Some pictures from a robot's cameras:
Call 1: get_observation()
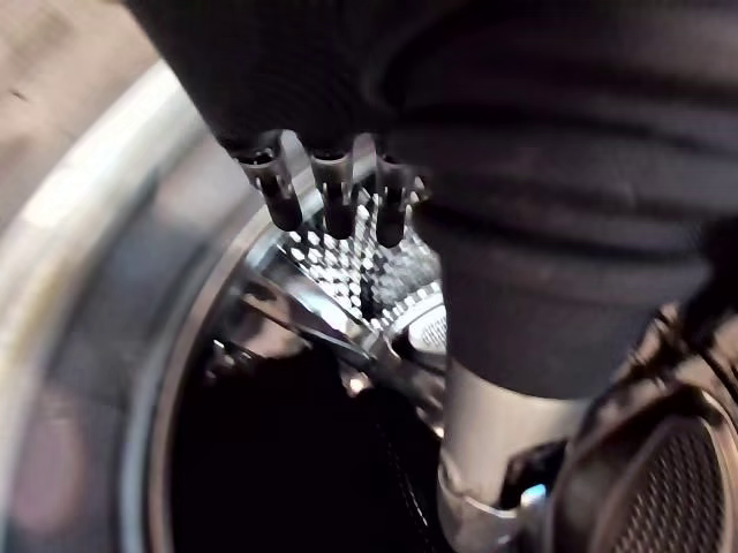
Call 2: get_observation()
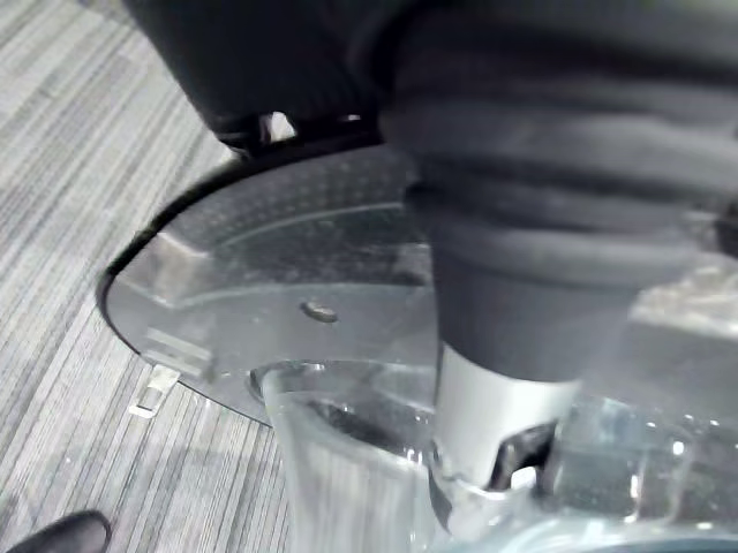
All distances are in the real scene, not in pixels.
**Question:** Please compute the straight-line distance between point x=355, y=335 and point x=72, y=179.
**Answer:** Approximately 28 inches.

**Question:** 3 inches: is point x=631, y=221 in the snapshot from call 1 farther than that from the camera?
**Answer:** Nope.

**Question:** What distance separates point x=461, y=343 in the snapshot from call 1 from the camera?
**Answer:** Approximately 3 inches.

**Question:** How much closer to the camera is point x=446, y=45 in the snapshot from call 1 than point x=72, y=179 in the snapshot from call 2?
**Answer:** 21 inches.

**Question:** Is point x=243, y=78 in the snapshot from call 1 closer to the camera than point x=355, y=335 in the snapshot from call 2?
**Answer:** Yep.

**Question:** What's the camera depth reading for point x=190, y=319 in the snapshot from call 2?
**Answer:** Approximately 6 inches.

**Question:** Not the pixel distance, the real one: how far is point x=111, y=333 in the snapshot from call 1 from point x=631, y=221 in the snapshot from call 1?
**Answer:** Approximately 7 inches.

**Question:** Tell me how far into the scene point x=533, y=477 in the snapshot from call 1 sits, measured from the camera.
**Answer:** Approximately 4 inches.

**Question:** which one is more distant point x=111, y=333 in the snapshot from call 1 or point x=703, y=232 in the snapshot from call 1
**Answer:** Point x=111, y=333 in the snapshot from call 1.

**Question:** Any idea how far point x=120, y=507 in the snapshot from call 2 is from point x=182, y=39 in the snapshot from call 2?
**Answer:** Approximately 24 inches.

